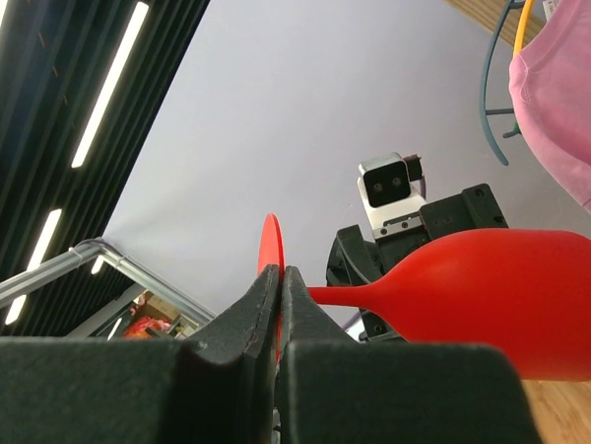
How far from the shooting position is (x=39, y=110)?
6.978 ft

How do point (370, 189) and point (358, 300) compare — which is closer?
point (358, 300)

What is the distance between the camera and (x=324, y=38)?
0.729 meters

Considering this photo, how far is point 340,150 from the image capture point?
78.6 cm

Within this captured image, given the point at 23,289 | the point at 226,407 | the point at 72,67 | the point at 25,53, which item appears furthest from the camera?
the point at 72,67

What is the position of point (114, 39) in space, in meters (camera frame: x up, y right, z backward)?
(1.106, -1.101, -2.328)

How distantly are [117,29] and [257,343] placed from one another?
2.718m

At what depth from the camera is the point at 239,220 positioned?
0.872 meters

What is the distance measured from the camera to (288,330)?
8.5cm

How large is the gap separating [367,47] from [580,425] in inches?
28.78

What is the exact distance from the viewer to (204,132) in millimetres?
826

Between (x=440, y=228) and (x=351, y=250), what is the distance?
0.083 metres

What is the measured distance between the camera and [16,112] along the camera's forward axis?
2009mm

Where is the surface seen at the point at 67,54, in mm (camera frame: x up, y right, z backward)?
(903, -1234, -2068)

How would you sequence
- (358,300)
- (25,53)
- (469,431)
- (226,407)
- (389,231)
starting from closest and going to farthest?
1. (469,431)
2. (226,407)
3. (358,300)
4. (389,231)
5. (25,53)

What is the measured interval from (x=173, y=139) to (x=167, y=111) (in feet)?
0.200

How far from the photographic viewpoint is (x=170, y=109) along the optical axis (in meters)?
0.824

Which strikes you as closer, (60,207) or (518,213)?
(518,213)

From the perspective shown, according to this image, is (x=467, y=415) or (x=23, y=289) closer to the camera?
(x=467, y=415)

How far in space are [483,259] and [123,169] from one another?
3.543 metres

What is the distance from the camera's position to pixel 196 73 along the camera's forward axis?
0.792m

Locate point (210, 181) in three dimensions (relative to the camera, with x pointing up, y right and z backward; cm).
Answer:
(9.1, -19.0, -85.7)

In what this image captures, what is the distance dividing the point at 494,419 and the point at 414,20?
79.2 cm
